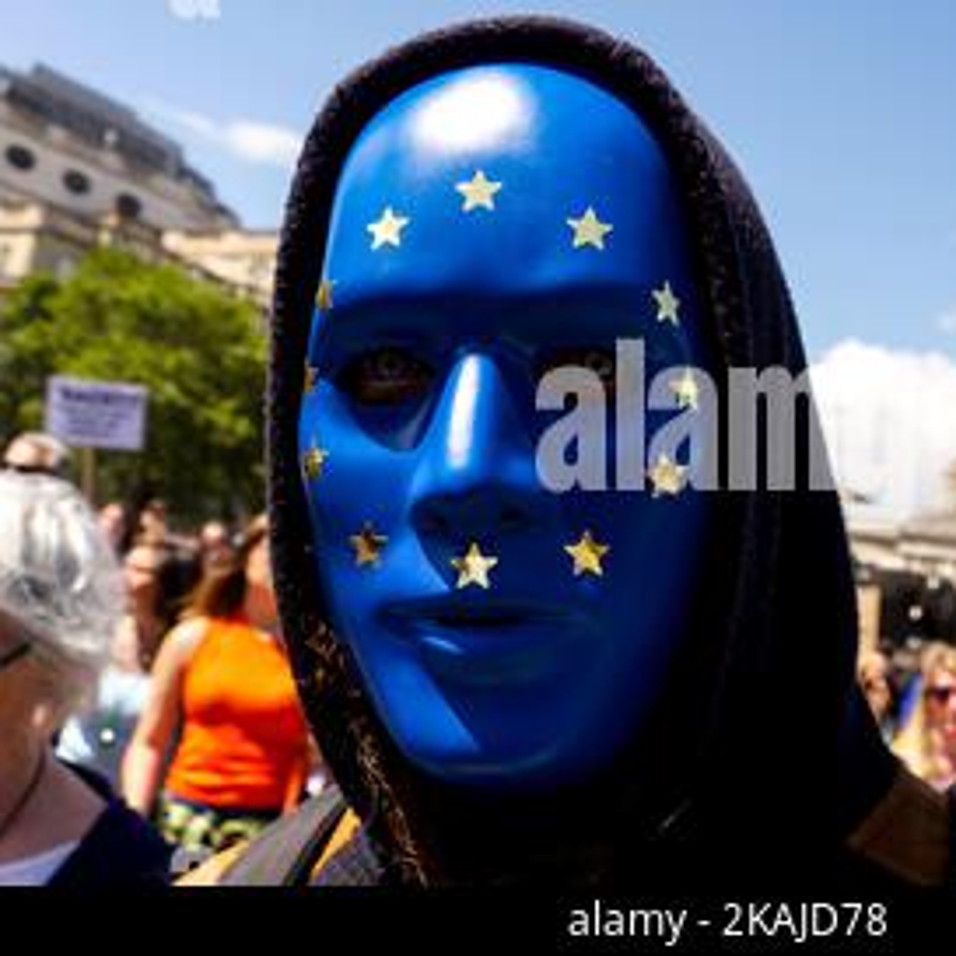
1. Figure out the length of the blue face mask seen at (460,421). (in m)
0.240 m
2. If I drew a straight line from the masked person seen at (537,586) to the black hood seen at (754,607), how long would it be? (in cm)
7.6 cm
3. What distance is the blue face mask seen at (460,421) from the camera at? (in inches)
25.1 in
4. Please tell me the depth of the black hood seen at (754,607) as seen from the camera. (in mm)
659 mm
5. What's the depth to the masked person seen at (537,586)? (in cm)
63.5 cm
